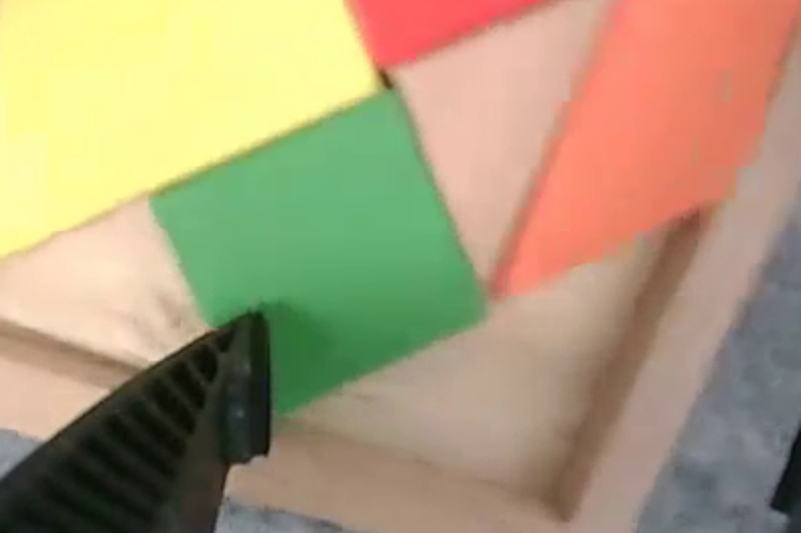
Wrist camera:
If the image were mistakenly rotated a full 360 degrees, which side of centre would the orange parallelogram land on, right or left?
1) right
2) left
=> 1
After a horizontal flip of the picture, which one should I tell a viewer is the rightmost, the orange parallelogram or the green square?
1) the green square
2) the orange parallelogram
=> 1
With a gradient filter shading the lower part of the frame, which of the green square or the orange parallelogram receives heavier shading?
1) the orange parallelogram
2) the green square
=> 2
